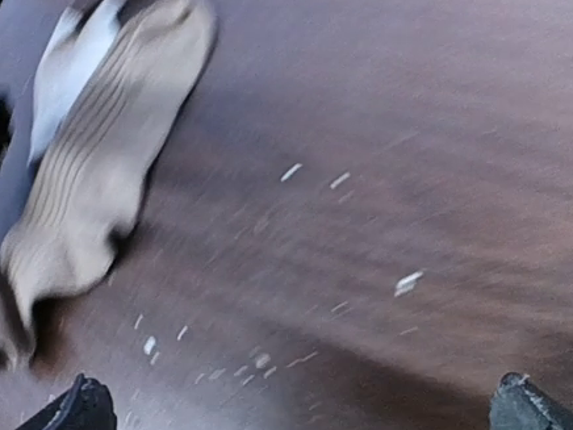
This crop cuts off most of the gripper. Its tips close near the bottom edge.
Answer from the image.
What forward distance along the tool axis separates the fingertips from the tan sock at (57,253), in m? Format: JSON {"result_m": 0.113}
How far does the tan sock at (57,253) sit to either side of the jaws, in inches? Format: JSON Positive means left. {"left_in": 5.0}
